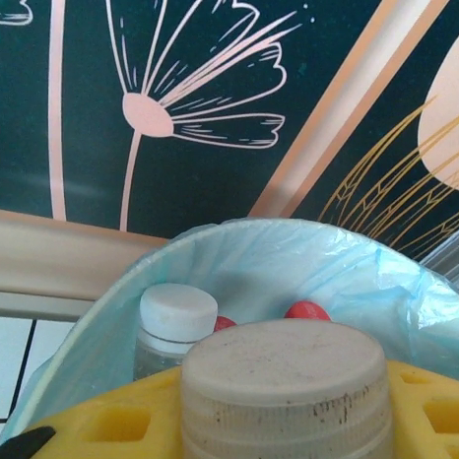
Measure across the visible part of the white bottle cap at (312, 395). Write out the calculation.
Actual span ≈ 3.8 cm
Endpoints: (182, 395), (389, 395)
Apparent span = 389 − 182 = 207 px
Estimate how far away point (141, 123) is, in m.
0.29
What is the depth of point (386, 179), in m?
0.38
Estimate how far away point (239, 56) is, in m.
0.26
